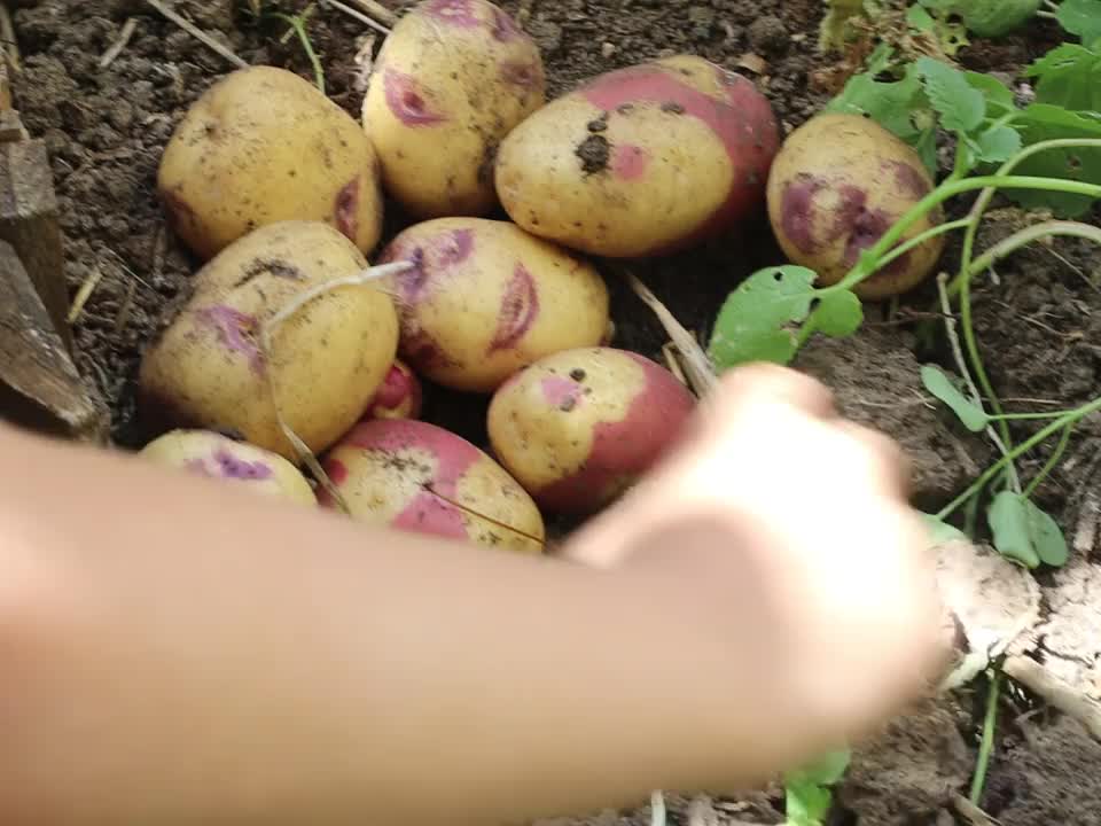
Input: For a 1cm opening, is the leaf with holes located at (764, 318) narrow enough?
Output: No
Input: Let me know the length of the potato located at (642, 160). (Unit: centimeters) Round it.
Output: 9cm end to end.
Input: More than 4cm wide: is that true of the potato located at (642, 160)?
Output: Yes
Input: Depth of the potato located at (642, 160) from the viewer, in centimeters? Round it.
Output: Around 72cm.
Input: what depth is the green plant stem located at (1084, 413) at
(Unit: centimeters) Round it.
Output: Its depth is about 68cm.
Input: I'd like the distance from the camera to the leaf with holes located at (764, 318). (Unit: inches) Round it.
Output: I'd say 27in.
